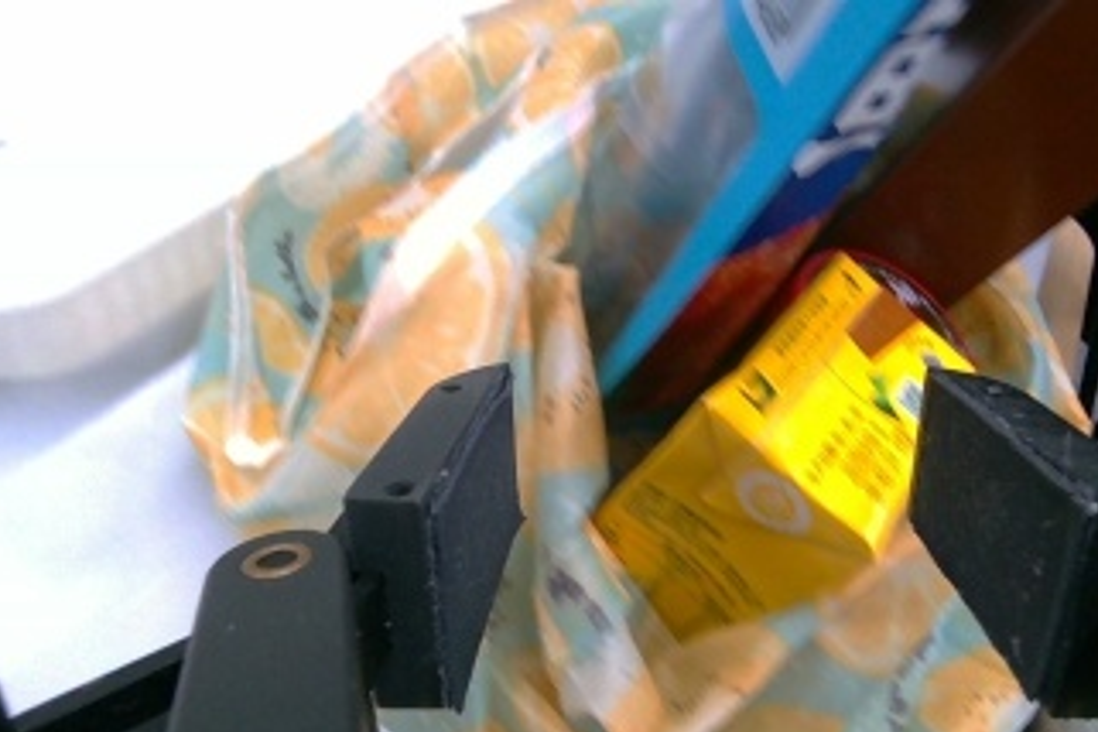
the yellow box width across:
0.04 meters.
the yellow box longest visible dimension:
0.09 meters.
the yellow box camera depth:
0.13 meters.
